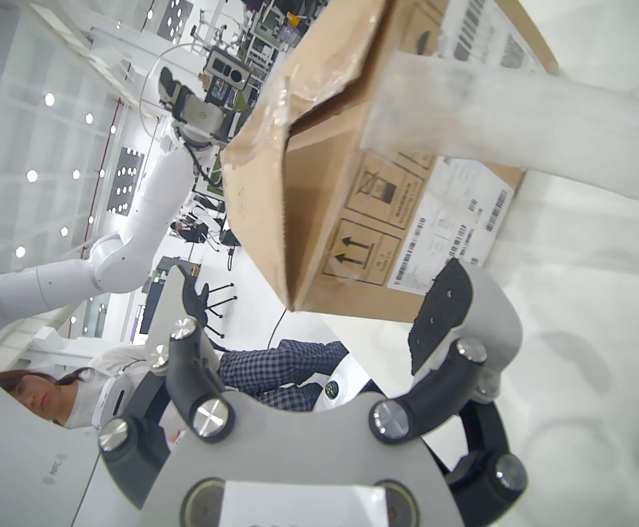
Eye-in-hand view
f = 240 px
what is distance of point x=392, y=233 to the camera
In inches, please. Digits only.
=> 5.7
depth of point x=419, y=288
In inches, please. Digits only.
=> 6.6
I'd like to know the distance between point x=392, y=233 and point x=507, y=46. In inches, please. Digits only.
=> 5.5
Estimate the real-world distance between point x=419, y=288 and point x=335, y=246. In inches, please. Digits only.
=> 3.1
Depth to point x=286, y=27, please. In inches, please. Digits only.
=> 136.3
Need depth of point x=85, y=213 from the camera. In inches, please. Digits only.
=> 211.9
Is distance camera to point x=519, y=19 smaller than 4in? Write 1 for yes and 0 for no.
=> 0
